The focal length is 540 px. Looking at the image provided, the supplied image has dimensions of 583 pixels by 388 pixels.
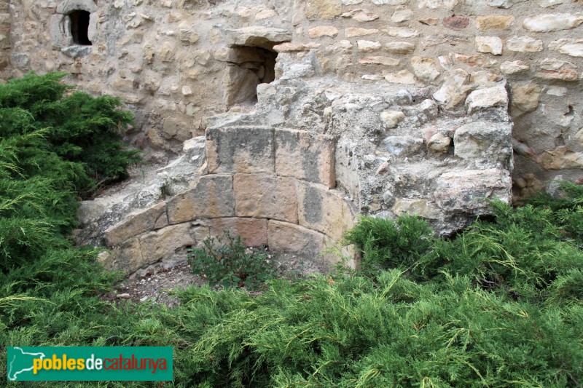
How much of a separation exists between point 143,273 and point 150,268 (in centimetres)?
7

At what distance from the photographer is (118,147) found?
500 centimetres

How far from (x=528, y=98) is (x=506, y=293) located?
1.72m

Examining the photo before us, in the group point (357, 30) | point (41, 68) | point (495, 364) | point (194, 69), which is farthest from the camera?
point (41, 68)

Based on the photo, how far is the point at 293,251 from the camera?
177 inches

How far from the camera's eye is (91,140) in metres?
4.88

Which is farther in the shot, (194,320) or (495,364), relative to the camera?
(194,320)

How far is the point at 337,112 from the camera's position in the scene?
3943 millimetres

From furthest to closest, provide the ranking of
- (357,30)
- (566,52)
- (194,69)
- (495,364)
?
(194,69), (357,30), (566,52), (495,364)

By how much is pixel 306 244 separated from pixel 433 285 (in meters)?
1.77

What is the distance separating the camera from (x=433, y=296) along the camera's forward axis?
8.20ft

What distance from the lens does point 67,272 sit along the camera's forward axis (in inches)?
133

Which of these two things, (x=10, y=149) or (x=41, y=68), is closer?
(x=10, y=149)

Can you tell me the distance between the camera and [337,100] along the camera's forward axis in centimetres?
406

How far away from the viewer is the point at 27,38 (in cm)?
699

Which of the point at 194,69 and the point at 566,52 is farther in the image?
the point at 194,69

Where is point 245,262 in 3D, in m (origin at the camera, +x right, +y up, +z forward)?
(-0.36, -0.53, 4.19)

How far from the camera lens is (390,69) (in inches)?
167

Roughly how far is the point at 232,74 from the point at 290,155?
1320mm

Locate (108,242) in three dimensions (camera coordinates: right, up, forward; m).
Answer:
(-1.40, -0.37, 4.14)

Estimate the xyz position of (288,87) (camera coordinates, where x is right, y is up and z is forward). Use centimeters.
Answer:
(-2, 86, 436)

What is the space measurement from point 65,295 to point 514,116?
3219 mm

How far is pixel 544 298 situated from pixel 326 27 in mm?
2767
